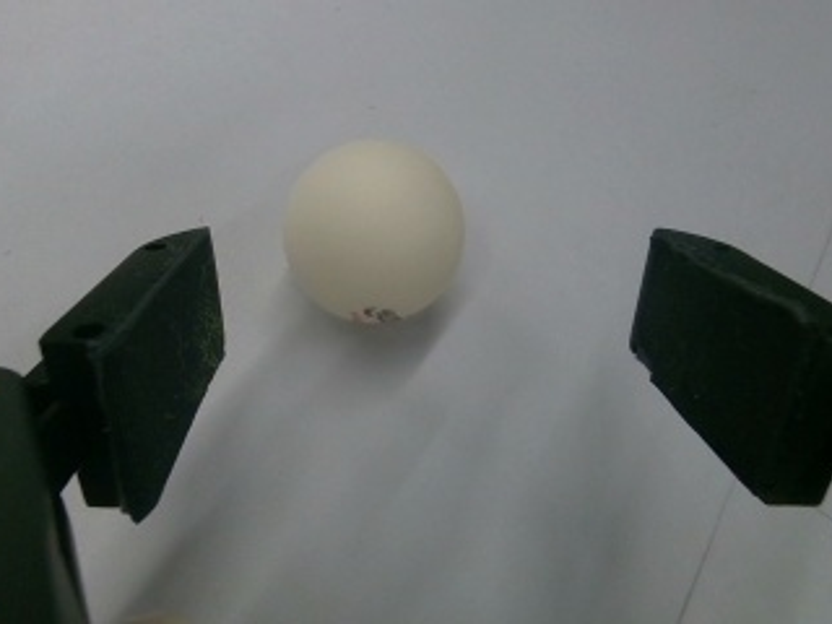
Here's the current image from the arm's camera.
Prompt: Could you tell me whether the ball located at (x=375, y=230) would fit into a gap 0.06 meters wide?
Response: yes

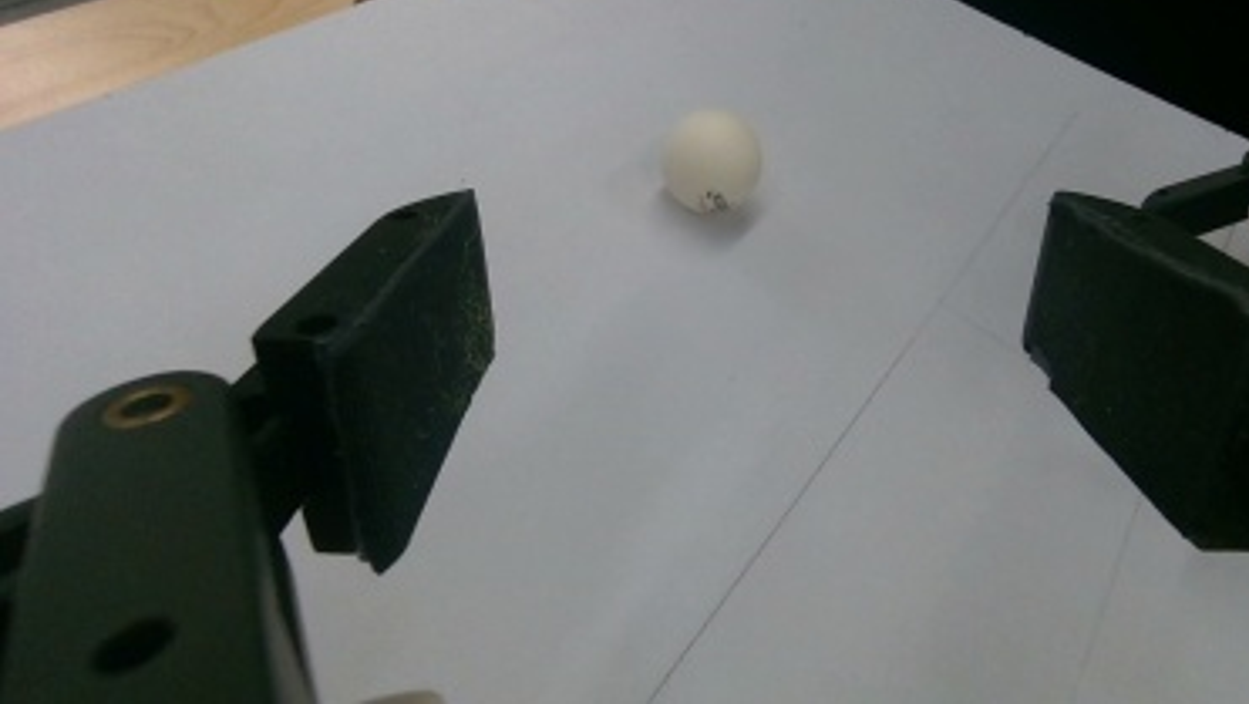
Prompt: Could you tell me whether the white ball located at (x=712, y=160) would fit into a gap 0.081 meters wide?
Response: yes

